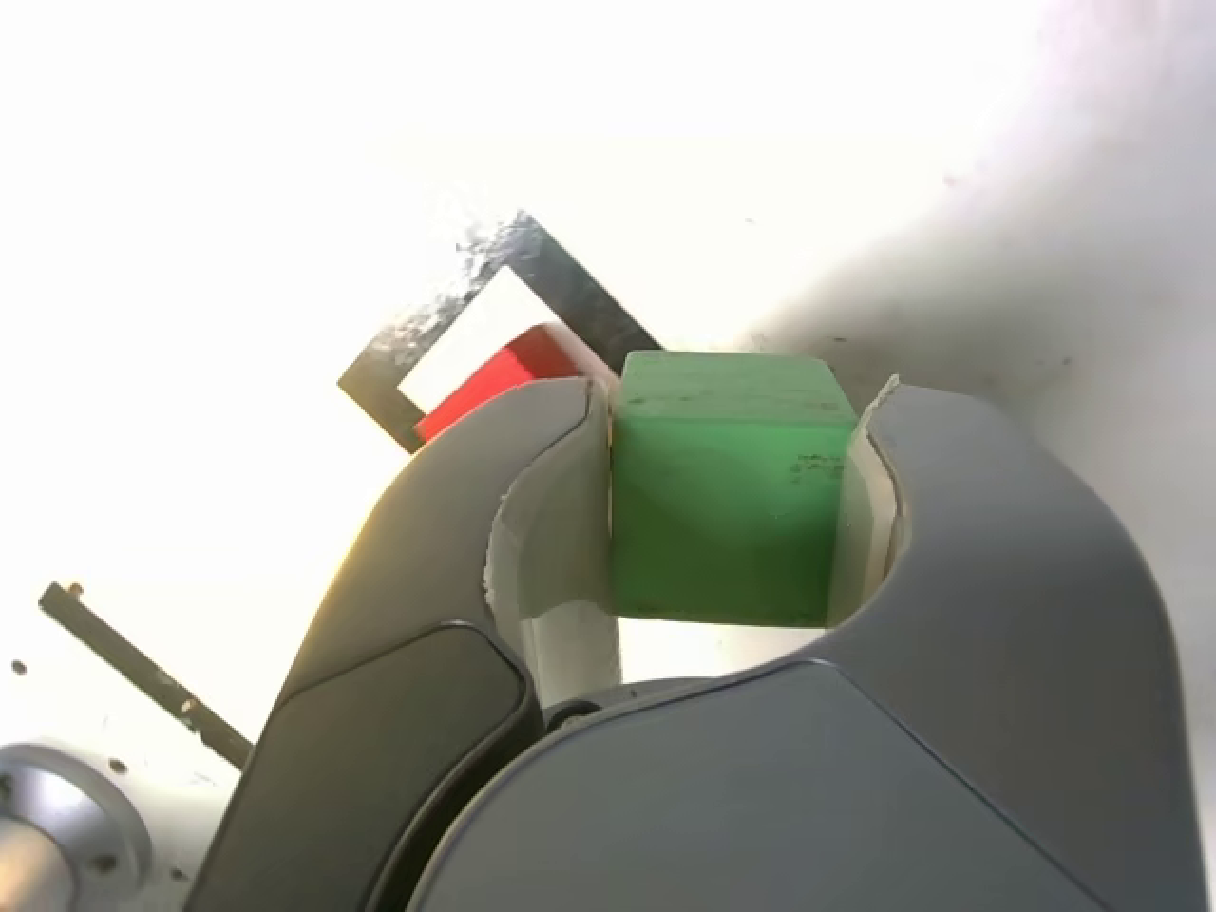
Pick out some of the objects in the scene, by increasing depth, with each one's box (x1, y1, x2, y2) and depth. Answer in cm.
- red block: [416, 325, 580, 441]; 23.2 cm
- dark flat strip: [38, 583, 253, 770]; 33.4 cm
- round metal base: [0, 745, 152, 904]; 36.2 cm

